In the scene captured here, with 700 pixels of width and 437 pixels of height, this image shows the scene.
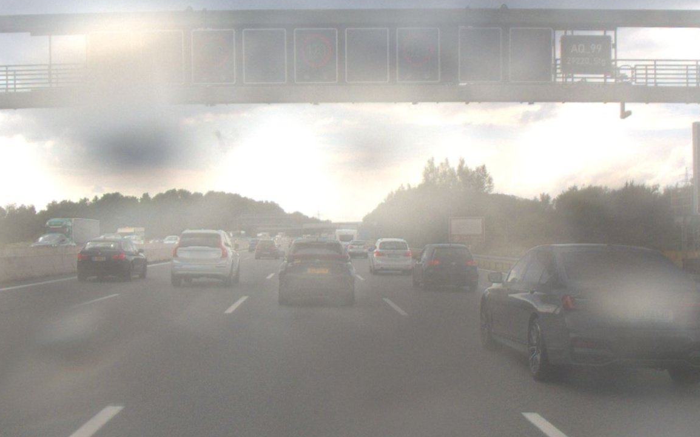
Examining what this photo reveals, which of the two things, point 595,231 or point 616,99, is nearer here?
point 595,231

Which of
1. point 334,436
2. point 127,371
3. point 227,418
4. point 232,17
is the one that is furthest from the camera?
point 232,17

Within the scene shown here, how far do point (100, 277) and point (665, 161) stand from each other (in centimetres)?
1940

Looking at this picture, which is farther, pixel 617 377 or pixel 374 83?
pixel 374 83

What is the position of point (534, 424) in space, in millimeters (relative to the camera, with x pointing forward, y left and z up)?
(8615, -1613, -1724)

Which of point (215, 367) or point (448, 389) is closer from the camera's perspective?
point (448, 389)

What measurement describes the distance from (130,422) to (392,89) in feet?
86.2

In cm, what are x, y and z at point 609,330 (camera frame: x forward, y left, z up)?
(939, -247, -101)

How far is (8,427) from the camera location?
804 cm

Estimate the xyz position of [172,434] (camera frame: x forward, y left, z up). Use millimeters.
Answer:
(7849, 1431, -1668)

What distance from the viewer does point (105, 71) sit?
3324cm

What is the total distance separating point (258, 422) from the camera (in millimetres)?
8384

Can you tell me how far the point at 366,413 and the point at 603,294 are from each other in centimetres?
258

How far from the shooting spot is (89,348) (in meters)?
13.8

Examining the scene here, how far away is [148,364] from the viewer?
1246cm

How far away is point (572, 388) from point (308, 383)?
293 cm

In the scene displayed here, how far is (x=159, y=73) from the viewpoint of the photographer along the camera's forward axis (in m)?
33.5

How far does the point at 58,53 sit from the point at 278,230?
15.2 meters

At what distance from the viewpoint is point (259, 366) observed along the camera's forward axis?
39.8ft

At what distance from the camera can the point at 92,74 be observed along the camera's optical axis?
33.1 meters

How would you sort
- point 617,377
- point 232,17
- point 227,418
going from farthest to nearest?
1. point 232,17
2. point 617,377
3. point 227,418

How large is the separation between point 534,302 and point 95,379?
16.2ft

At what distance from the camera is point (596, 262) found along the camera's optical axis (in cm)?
944
